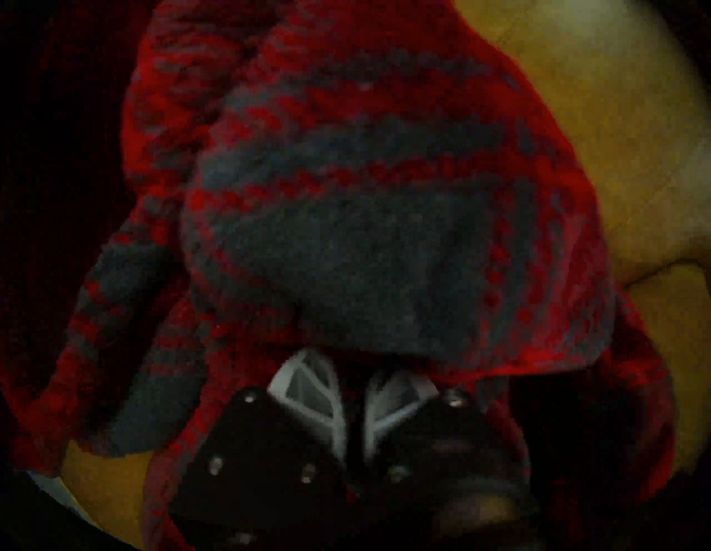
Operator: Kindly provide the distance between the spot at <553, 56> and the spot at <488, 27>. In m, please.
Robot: Roughly 0.093 m in a straight line.
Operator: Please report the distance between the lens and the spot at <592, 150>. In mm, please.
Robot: Its depth is about 282 mm.
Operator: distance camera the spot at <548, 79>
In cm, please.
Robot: It's about 27.7 cm away.
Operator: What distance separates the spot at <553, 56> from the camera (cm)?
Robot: It's 26.2 cm away.
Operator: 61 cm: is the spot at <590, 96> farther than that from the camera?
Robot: nope
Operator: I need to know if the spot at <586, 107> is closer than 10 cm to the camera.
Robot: nope
